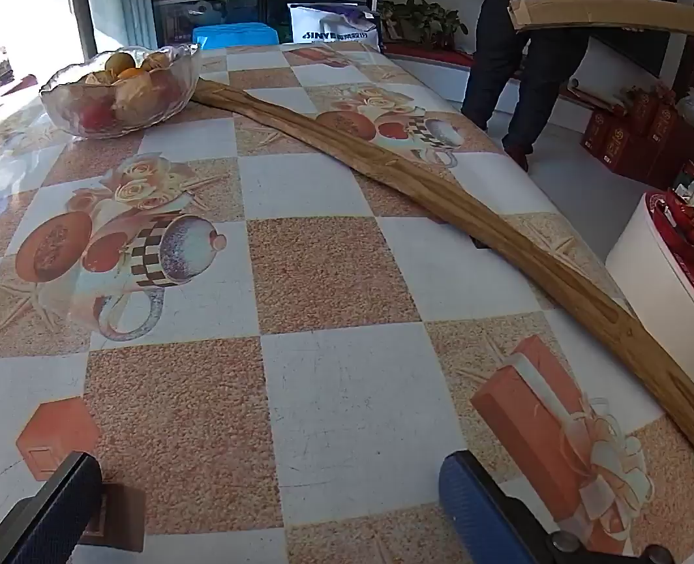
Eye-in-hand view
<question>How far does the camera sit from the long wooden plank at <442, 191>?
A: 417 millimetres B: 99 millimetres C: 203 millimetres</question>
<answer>C</answer>
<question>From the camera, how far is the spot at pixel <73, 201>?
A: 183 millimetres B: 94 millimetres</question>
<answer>A</answer>
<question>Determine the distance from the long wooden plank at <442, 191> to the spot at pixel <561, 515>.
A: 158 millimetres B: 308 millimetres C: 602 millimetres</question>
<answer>A</answer>
